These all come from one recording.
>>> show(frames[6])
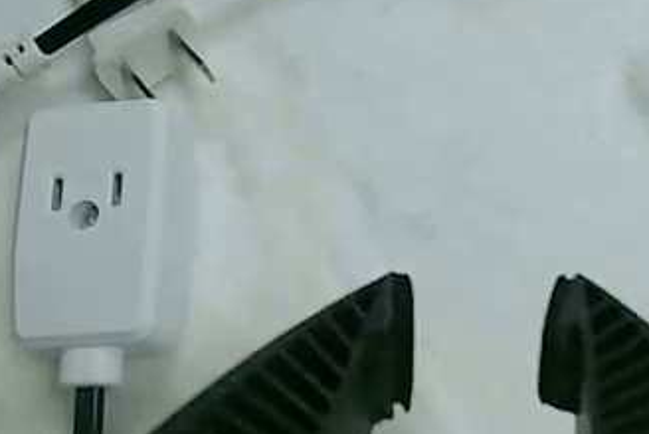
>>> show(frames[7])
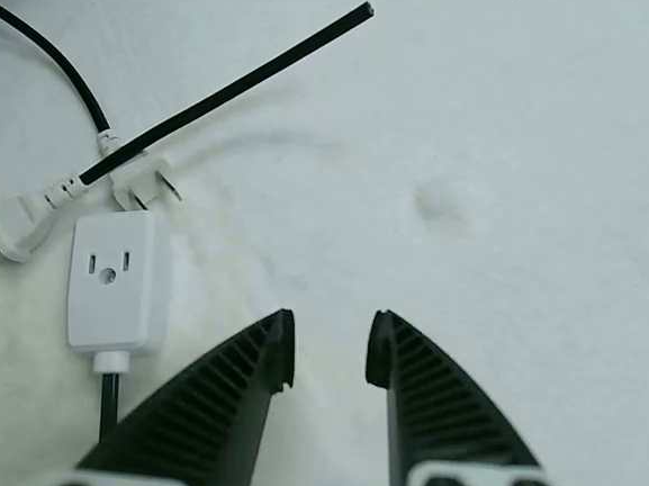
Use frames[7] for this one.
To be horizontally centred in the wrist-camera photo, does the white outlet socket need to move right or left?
right

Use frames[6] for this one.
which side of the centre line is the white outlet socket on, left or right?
left

